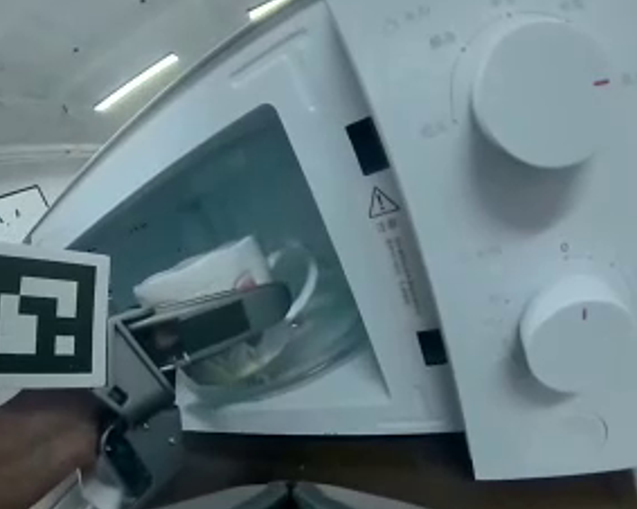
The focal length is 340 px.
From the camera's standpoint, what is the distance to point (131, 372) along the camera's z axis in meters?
0.147

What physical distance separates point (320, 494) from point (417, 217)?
0.316ft

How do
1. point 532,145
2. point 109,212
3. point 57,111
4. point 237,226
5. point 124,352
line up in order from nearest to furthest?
point 532,145
point 124,352
point 109,212
point 237,226
point 57,111

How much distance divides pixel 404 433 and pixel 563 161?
184 mm

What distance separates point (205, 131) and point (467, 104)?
0.406 ft

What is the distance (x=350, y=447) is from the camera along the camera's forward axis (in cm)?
22.0

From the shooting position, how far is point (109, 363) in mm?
140

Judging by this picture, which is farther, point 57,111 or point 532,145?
point 57,111

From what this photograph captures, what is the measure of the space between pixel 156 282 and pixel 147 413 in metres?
0.090

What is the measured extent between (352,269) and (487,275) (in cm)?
7.0

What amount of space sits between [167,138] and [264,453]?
241 millimetres

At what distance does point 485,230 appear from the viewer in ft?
0.362

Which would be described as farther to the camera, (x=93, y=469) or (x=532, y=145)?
(x=93, y=469)

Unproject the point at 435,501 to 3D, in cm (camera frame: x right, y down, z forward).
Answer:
(7.0, 13.7, 15.8)

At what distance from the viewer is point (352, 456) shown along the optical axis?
0.212m

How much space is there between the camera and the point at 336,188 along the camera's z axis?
0.158m

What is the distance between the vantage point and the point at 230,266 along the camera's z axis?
0.221m

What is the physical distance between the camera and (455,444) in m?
0.188

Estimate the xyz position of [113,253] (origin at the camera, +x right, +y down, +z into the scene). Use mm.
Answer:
(-239, -8, 362)

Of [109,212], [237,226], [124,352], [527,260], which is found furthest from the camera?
[237,226]

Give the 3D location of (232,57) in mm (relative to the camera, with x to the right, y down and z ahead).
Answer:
(-38, -93, 149)

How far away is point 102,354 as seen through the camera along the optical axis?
13.6 cm
